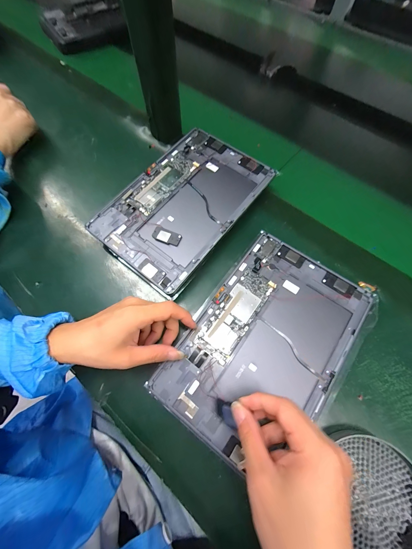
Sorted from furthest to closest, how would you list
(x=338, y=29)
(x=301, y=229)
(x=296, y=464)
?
(x=338, y=29) > (x=301, y=229) > (x=296, y=464)

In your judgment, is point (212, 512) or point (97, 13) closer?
point (212, 512)

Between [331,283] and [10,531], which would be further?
[331,283]

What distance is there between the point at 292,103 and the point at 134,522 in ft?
3.092

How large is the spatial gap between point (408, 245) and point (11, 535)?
68.7 cm

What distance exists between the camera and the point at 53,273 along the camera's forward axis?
31.2cm

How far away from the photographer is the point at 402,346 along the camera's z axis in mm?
274

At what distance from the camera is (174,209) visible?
12.71 inches

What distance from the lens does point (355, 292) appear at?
282 mm

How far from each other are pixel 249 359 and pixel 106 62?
2.905ft

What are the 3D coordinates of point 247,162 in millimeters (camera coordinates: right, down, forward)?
(67, -182, 350)

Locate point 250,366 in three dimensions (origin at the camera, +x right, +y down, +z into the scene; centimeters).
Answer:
(5.3, 10.9, 25.3)

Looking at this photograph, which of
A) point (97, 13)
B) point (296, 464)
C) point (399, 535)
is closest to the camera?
point (296, 464)

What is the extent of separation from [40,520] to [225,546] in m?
0.174

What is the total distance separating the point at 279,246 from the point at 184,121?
485 millimetres

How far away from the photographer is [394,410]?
0.248 m

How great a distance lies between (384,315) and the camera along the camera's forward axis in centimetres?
28.6

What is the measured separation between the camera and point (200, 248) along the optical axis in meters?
0.296

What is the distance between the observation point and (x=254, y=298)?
0.281m

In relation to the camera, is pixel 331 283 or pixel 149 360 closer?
pixel 149 360

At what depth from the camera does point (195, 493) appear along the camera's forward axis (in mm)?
223

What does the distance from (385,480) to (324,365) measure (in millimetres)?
117

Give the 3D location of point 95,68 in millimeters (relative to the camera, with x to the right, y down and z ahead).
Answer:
(-332, -617, 650)
